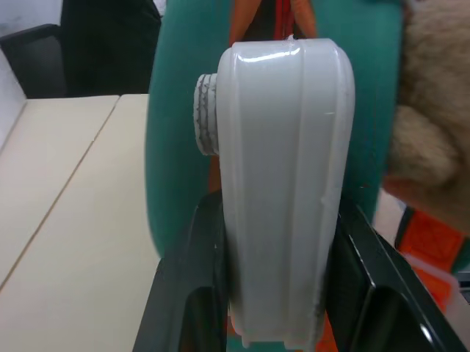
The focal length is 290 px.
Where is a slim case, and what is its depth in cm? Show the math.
Location: (283, 183)
Edges: (222, 195), (340, 195)
Size in the image = 340 - 222 = 118 px
True size ≈ 2.6 cm
Depth = focal length * true size / size in the image = 290 * 2.6 / 118 = 6.4 cm
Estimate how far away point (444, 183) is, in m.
0.078
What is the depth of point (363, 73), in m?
0.073
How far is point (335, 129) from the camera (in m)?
0.060
